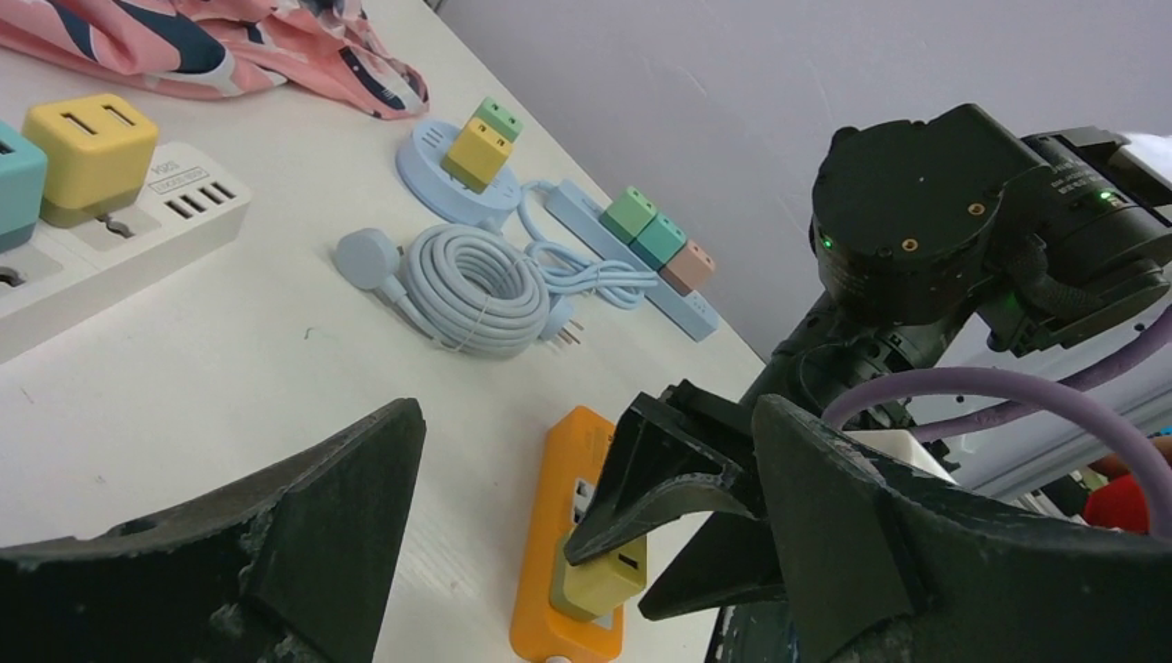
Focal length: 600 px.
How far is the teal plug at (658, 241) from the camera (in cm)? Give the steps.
True size ≈ 4.9 cm
Edges: (641, 259), (675, 225)
Size in the image = √((675 - 641)² + (259 - 225)²) = 48 px
Depth = focal length × true size / size in the image = 600 × 4.9 / 48 = 61.2 cm
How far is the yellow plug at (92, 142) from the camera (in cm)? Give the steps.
True size ≈ 4.7 cm
Edges: (82, 98), (108, 212)
Size in the image = √((108 - 82)² + (212 - 98)²) = 117 px
Depth = focal length × true size / size in the image = 600 × 4.7 / 117 = 24.1 cm
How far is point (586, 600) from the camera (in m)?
0.280
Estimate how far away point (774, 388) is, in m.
0.250
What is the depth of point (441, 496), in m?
0.323
